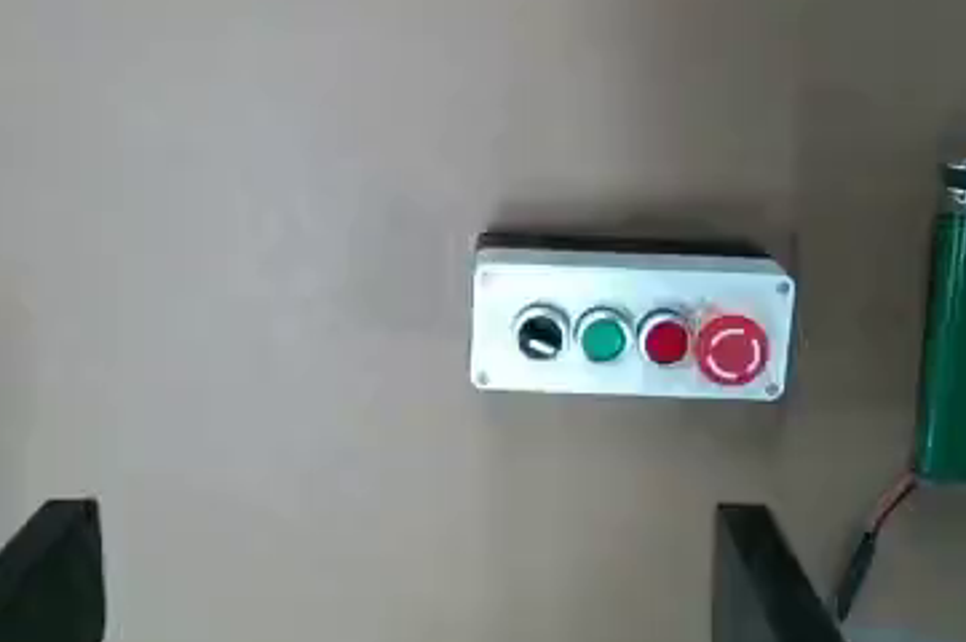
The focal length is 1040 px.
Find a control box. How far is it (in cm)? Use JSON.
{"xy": [576, 316], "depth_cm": 55.2}
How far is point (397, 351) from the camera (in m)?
0.629
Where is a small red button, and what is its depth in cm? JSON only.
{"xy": [729, 343], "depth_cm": 54.0}
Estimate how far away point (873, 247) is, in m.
0.610
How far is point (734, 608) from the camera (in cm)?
13.2
